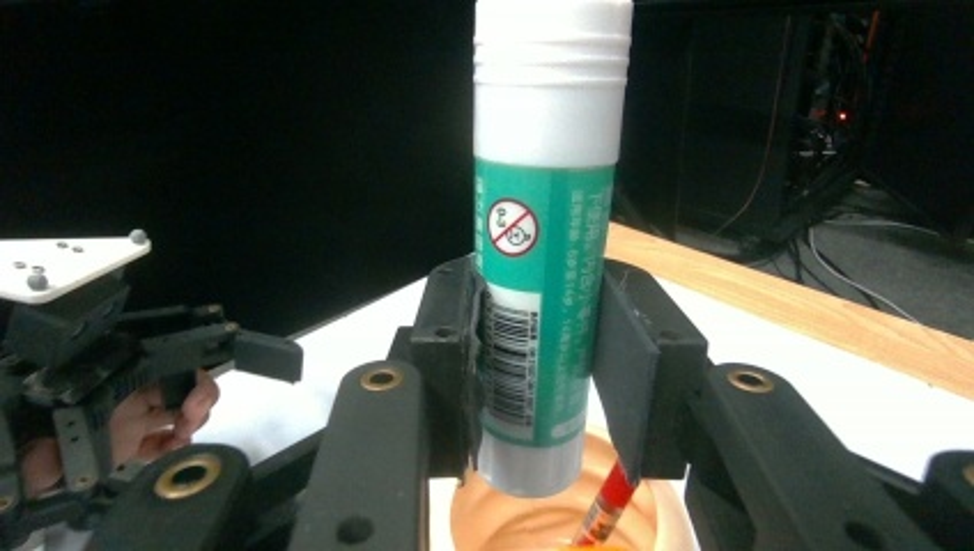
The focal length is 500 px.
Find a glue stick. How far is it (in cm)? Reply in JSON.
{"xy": [550, 42], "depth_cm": 7.3}
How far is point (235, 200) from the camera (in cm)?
84.7
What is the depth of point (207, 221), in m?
0.830
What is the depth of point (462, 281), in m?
0.093
